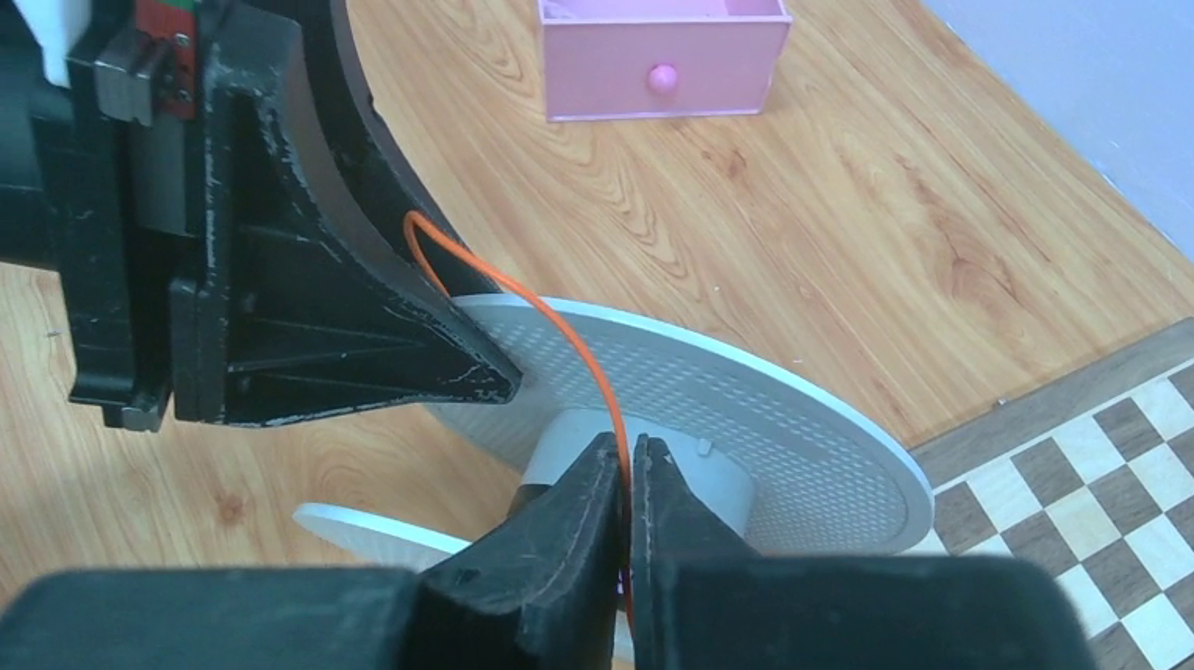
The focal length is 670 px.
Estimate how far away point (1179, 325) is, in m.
0.406
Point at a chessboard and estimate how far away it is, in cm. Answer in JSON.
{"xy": [1133, 477], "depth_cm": 35.7}
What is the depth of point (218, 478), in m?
0.323
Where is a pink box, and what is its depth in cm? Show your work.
Pixel: (646, 58)
Edges: (544, 60), (775, 60)
Size in the image = 775 - 544 = 231 px
True size ≈ 14.6 cm
Distance = focal length × true size / size in the image = 670 × 14.6 / 231 = 42.3 cm
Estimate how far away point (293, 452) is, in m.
0.333
